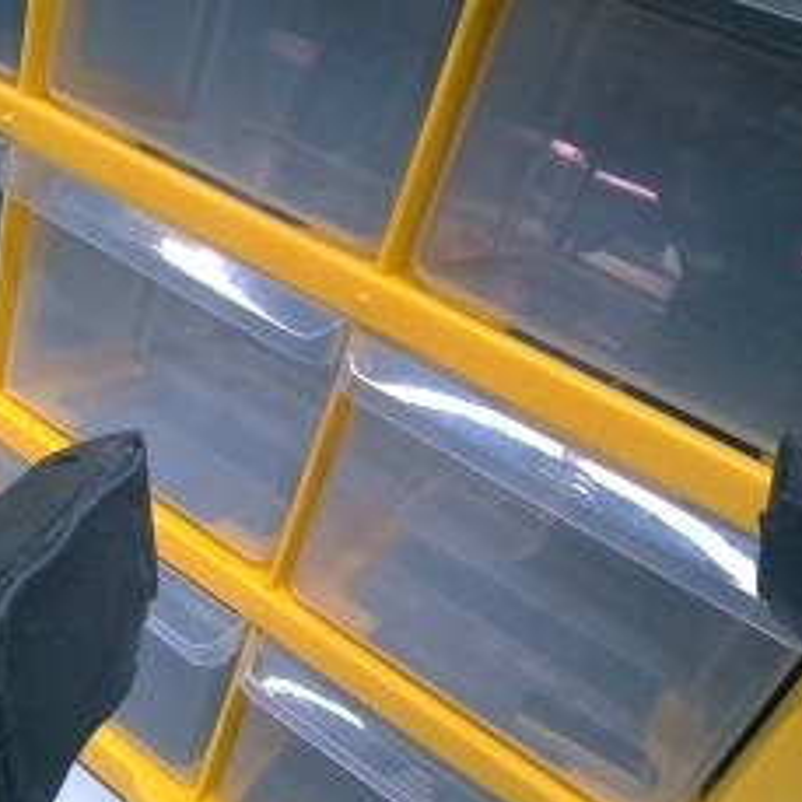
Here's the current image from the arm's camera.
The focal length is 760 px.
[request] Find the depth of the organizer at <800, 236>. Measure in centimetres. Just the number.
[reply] 13.7
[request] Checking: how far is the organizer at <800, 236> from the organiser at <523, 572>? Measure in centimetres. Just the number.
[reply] 9.1
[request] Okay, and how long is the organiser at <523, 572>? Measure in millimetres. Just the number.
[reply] 110
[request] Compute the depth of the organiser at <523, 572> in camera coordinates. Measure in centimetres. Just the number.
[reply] 17.7
